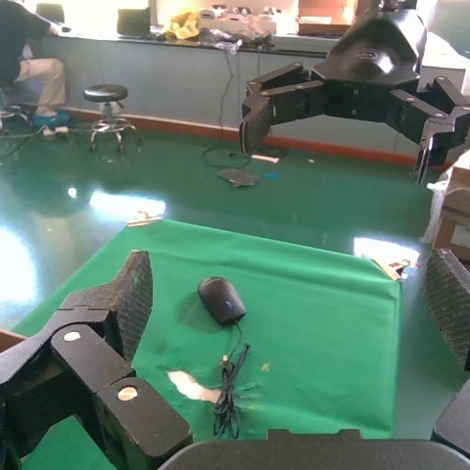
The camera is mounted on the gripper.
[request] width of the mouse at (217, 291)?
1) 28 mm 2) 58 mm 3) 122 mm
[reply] 2) 58 mm
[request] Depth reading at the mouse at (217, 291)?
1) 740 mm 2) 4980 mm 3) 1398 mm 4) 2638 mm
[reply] 1) 740 mm
